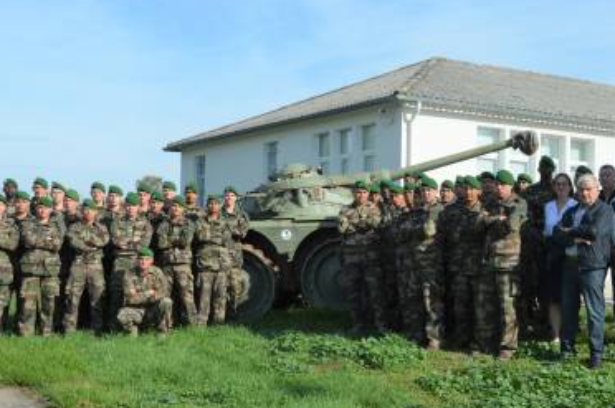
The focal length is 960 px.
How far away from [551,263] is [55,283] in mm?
5376

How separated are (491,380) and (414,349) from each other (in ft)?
4.85

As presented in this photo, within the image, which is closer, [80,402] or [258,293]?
[80,402]

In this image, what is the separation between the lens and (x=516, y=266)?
919 cm

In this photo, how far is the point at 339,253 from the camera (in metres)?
12.0

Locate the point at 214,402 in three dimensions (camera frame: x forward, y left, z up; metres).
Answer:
(7.40, 0.72, -1.53)

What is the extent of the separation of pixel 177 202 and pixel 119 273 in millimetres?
1059

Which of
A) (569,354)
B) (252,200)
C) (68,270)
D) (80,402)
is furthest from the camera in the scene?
(252,200)

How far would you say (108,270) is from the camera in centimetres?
1139

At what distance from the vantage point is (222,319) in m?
11.4

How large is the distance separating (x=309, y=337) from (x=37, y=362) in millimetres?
2789

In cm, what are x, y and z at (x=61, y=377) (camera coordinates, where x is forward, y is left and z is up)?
(838, 212, -150)

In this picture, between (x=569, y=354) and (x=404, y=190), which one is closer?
(x=569, y=354)

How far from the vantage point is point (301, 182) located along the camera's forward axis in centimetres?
1370

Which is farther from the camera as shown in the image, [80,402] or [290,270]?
[290,270]

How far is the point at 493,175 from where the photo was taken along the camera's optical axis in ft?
31.7

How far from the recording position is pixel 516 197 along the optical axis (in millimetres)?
9382

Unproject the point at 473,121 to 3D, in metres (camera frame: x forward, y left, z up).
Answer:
(23.36, -4.06, 2.02)

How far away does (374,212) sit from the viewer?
11.0m

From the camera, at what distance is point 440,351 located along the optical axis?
31.6 ft

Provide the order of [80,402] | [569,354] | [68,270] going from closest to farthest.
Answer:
1. [80,402]
2. [569,354]
3. [68,270]

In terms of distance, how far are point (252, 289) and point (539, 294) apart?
397 centimetres

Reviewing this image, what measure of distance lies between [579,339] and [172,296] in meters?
4.65
